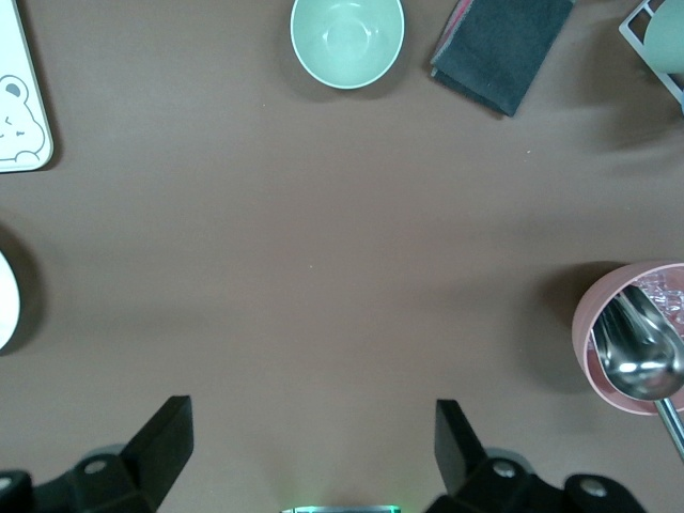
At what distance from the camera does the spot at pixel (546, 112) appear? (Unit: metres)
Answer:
about 0.50 m
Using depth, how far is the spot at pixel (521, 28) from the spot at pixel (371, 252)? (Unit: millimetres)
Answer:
about 308 mm
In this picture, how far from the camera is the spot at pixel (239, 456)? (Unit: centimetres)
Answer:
about 63 cm
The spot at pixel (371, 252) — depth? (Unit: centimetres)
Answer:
about 54 cm
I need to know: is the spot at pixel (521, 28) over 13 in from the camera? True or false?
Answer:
true
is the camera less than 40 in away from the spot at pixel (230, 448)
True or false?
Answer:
true
